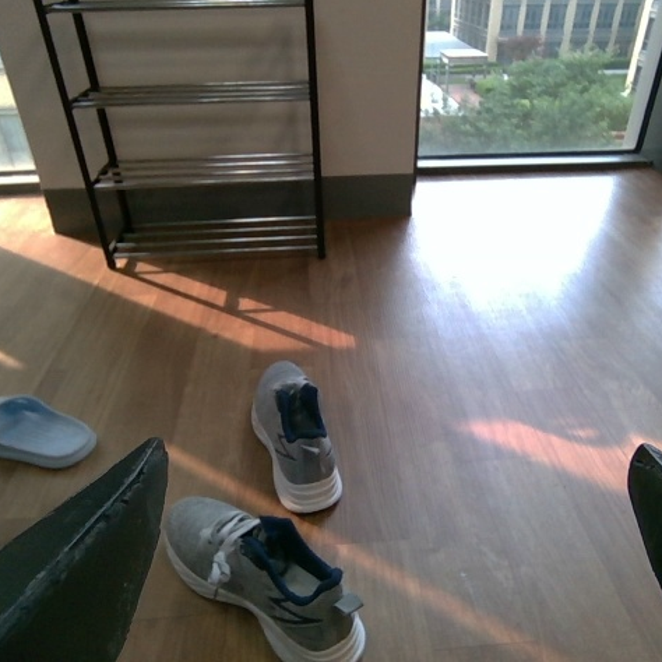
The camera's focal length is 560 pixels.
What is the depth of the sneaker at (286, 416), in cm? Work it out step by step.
True size ~ 19.7 cm
Edges: (273, 364), (311, 512)
Size in the image = sqrt((311 - 273)**2 + (512 - 364)**2) = 153 px
Distance = focal length * true size / size in the image = 560 * 19.7 / 153 = 72.1 cm
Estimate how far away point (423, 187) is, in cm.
167.2
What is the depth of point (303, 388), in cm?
66.7
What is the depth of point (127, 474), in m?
0.086
